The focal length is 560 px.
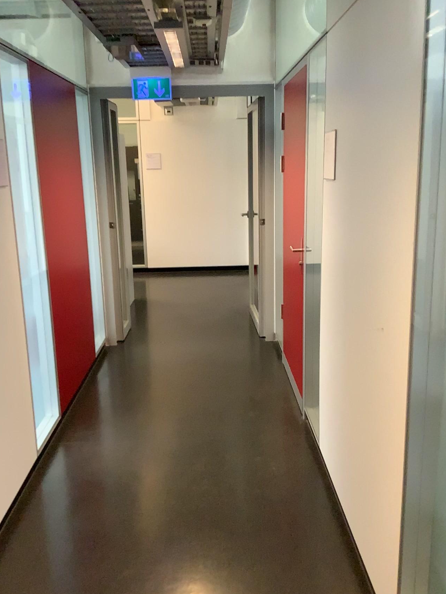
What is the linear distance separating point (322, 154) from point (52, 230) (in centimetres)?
169

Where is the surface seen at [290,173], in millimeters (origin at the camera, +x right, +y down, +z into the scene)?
(470, -857, 3822)

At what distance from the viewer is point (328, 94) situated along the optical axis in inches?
102

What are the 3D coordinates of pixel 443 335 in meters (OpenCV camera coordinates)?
(0.59, 0.10, 1.51)

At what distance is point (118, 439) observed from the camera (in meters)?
3.26

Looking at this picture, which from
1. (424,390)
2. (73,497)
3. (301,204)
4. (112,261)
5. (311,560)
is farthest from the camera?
(112,261)

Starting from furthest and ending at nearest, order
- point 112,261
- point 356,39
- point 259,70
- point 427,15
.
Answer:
1. point 112,261
2. point 259,70
3. point 356,39
4. point 427,15

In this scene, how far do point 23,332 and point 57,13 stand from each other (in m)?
2.84

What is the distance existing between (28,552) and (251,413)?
160 cm

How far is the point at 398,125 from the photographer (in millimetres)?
1599

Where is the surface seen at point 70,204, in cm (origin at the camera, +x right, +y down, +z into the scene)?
(-103, -63, 375)

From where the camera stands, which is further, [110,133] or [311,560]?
[110,133]

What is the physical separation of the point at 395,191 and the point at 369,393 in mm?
741

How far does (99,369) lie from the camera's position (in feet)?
14.5

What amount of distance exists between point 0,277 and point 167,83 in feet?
8.68

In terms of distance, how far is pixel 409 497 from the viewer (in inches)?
66.0

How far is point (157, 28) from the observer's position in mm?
3112

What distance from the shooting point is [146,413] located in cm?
359

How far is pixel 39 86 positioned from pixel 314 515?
109 inches

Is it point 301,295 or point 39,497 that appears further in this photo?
point 301,295

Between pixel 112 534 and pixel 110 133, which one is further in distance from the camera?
pixel 110 133

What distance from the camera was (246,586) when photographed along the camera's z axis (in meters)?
2.16

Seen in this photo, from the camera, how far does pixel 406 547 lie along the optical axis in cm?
171
